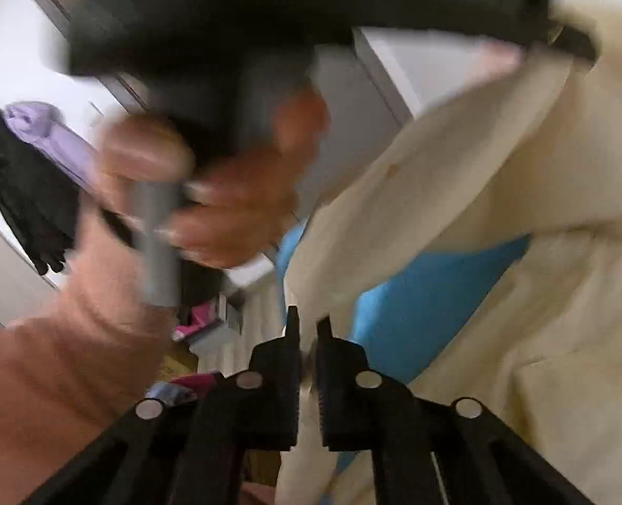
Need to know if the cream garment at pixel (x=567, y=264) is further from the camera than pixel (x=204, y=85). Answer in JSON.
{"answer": true}

